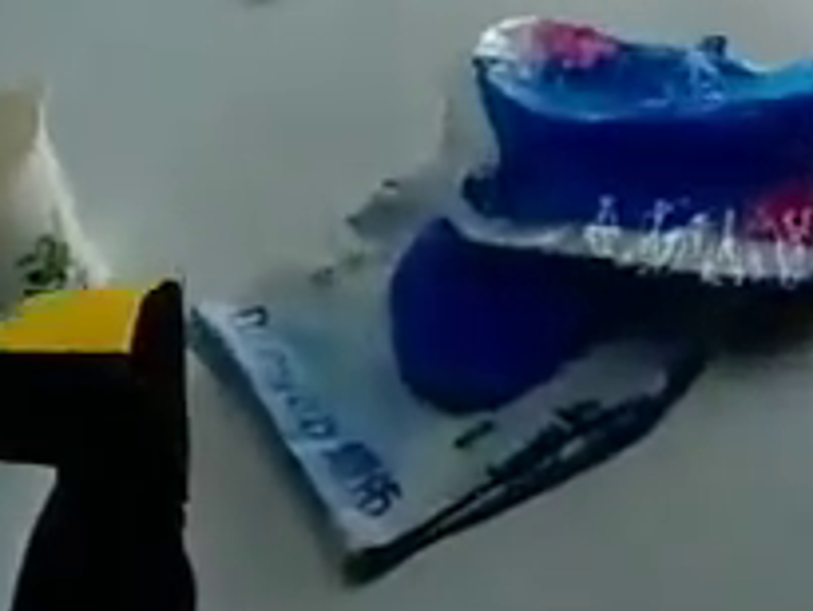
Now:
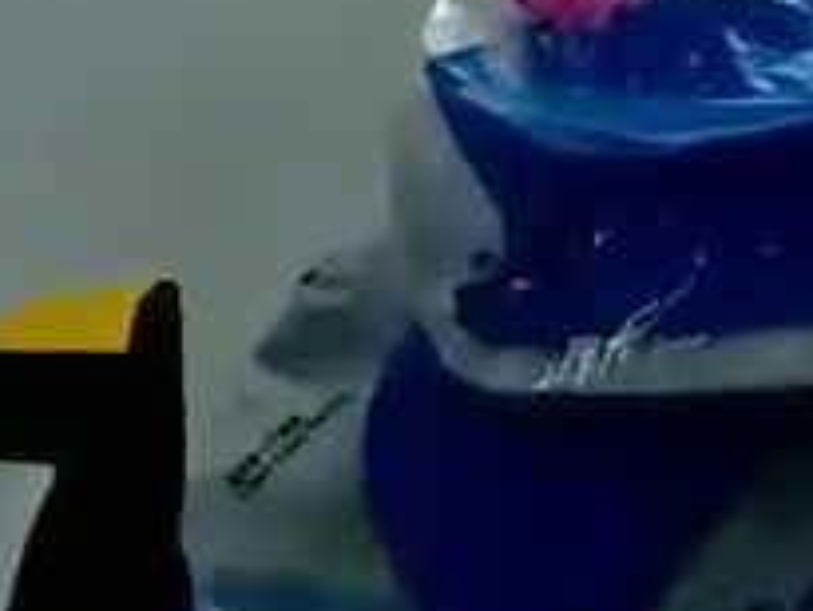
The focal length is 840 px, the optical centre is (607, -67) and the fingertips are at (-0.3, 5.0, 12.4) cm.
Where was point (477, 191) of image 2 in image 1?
[489, 130]
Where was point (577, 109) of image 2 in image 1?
[554, 95]
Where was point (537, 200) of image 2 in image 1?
[522, 139]
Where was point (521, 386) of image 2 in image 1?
[498, 240]
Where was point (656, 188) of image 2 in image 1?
[587, 141]
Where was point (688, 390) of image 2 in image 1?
[587, 256]
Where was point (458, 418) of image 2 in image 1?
[458, 257]
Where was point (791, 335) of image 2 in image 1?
[649, 239]
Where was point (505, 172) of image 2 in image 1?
[508, 122]
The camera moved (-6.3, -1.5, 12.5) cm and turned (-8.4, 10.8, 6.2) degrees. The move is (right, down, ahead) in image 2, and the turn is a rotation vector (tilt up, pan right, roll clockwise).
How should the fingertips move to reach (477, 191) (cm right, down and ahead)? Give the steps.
Match in image 1: (489, 130)
Lens distortion: small
Without the rotation = (489, 130) rotated by (8.4, -10.8, -6.2) degrees = (342, 29)
Shift in y = 29 - 191 = -162 px
Pixels from centre = 29 - (-67) = 96 px
Depth = (focal length · move down - pixels from centre · move ahead) / shift = (840 · (-1.5) - 96 · 12.5) / (-162) = (-1260 - 1200) / (-162) = -2460 / (-162) = 15.2 cm
Right of the camera ≈ -2.5 cm
Down from the camera ≈ 4.9 cm
From the fingertips = (right, down, depth) - fingertips = (-2.5, 4.9, 15.2) - (-0.3, 5.0, 12.4) = (-2.2, -0.1, 2.8) cm
Between the fingers? no
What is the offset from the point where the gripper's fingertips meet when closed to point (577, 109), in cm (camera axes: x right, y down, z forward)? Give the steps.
Match in image 1: (554, 95)
Lens distortion: small
Without the rotation = (554, 95) rotated by (8.4, -10.8, -6.2) degrees = (405, -14)
Shift in x = 405 - 577 = -172 px
Pixels from centre = 405 - 607 = -202 px
Depth = (focal length · move right - pixels from centre · move ahead) / shift = (840 · (-6.3) - (-202) · 12.5) / (-172) = (-5292 - (-2525)) / (-172) = -2767 / (-172) = 16.1 cm
Right of the camera = (x - centre x) · depth / focal length = (577 - 607) · 16.1 / 840 = -0.6 cm
Down from the camera = (y - centre y) · depth / focal length = (109 - (-67)) · 16.1 / 840 = 3.4 cm
From the fingertips = (right, down, depth) - fingertips = (-0.6, 3.4, 16.1) - (-0.3, 5.0, 12.4) = (-0.3, -1.6, 3.7) cm
Between the fingers? no
